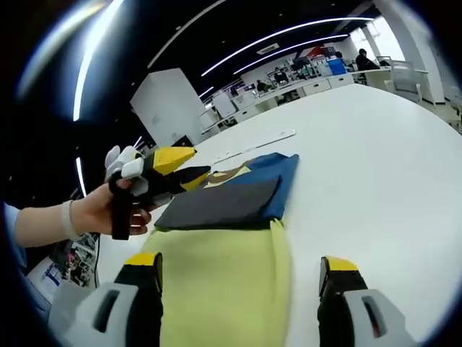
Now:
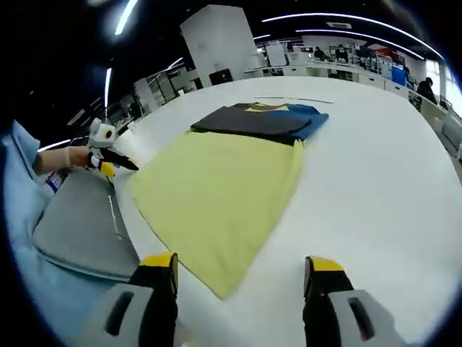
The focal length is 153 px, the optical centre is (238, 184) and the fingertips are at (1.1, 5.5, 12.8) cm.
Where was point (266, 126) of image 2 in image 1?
[232, 207]
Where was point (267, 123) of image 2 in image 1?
[231, 202]
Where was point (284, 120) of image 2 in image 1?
[249, 190]
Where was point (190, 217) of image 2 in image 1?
out of view
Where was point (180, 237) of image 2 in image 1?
out of view
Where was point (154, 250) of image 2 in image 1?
out of view
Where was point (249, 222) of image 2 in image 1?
out of view
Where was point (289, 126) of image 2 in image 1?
[258, 198]
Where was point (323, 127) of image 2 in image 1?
[297, 179]
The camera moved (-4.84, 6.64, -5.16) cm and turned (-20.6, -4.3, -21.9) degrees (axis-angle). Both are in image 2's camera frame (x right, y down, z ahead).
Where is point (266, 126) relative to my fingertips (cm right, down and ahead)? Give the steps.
Same point in image 1: (232, 207)
Lens distortion: too large to triangulate
Depth ~ 29.2 cm
Right of the camera ~ 5.7 cm
Down from the camera ~ -11.8 cm
From the fingertips = (right, down, depth) - fingertips = (5.7, -11.8, 29.2) - (1.1, 5.5, 12.8) = (4.6, -17.3, 16.4) cm
Between the fingers? no
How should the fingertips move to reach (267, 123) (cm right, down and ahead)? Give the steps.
Same point in image 1: (231, 202)
Lens distortion: too large to triangulate
Depth ~ 30.0 cm
Right of the camera ~ 6.0 cm
Down from the camera ~ -12.8 cm
From the fingertips = (right, down, depth) - fingertips = (6.0, -12.8, 30.0) - (1.1, 5.5, 12.8) = (4.9, -18.3, 17.2) cm
Between the fingers? no
